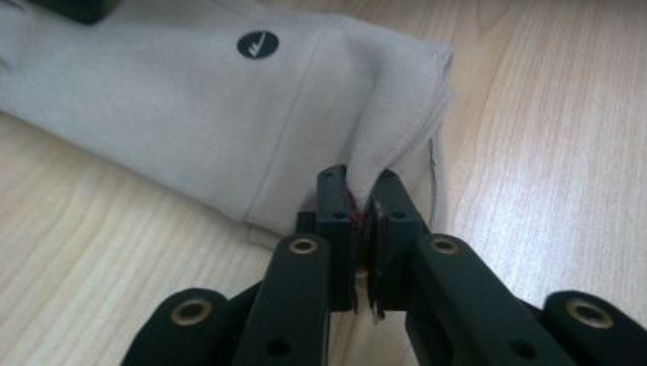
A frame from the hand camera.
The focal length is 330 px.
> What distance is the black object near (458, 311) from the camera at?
About 63 mm.
